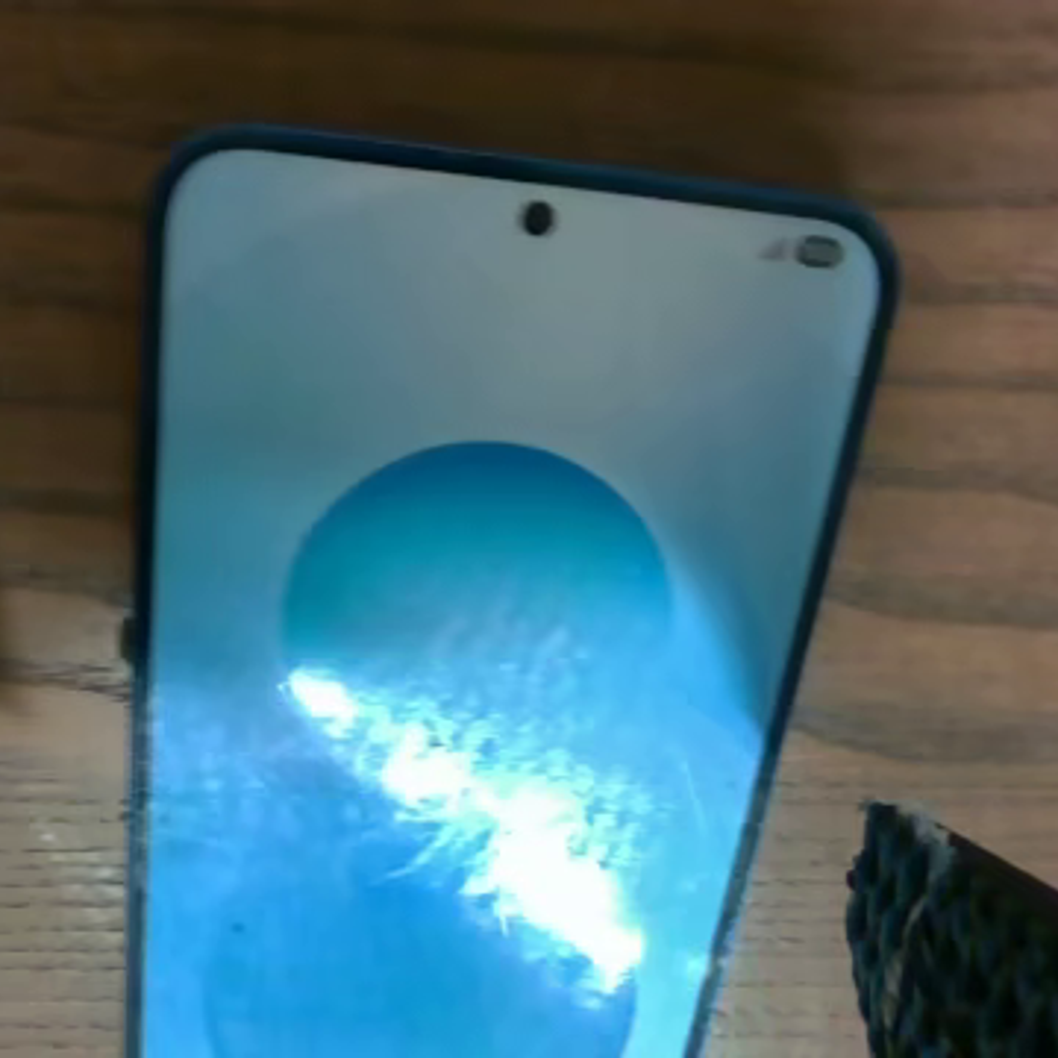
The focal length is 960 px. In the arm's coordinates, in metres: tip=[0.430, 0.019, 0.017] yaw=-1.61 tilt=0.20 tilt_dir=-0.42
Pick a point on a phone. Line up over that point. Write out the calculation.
Phone: at (512, 368)
Going straight down, the gripper lands at: (392, 768)
Gap right in the picture ≈ 0.012 m
Gap up in the picture ≈ 0.047 m
Picture right, in the arm's axes = (cos(yaw), sin(yaw)) = (cos(-1.61), sin(-1.61)) = (-0.039, -0.999)
Picture up, in the arm's axes = (-sin(yaw), cos(yaw)) = (0.999, -0.039)
Move = gap right × picture right + gap up × picture up = 0.012 × (-0.039, -0.999) + 0.047 × (0.999, -0.039) = (0.046, -0.014) m
Goal = tip + move = (0.430, 0.019) + (0.046, -0.014) = (0.476, 0.005) m
Length of the move = √(0.046² + (-0.014)²) = 0.048 m
Already lined up (within 0.02 m)? 0.048 ≥ 0.02, so no
